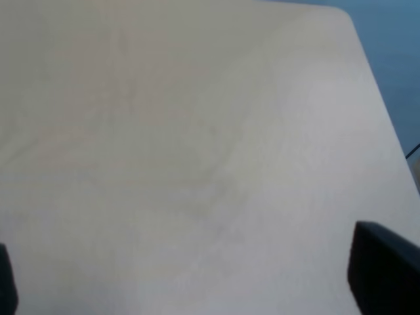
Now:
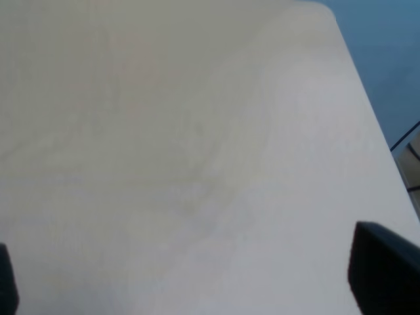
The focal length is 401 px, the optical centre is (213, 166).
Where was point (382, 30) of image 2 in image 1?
[400, 37]
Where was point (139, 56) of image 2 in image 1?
[156, 56]
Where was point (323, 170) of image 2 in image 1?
[336, 176]
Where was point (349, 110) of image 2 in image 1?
[365, 117]
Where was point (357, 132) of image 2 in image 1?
[372, 139]
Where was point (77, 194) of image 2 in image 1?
[91, 191]
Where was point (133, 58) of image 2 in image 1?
[150, 58]
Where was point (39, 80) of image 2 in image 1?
[57, 77]
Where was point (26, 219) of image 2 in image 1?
[40, 214]
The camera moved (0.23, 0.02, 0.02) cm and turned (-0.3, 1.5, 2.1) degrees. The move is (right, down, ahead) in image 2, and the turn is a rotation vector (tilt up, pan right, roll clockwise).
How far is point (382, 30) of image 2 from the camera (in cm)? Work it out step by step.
In image 1: (400, 37)
Lens distortion: small
Corrected for the turn = (400, 37) rotated by (0.3, -1.5, -2.1) degrees = (383, 30)
Parallax in x = 383 - 382 = 1 px, too small to triangulate
Depth by eye ≈ 76.9 cm
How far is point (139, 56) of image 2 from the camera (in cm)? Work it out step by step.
In image 1: (156, 56)
Lens distortion: small
Corrected for the turn = (156, 56) rotated by (0.3, -1.5, -2.1) degrees = (141, 56)
Parallax in x = 141 - 139 = 2 px, too small to triangulate
Depth by eye ≈ 51.7 cm
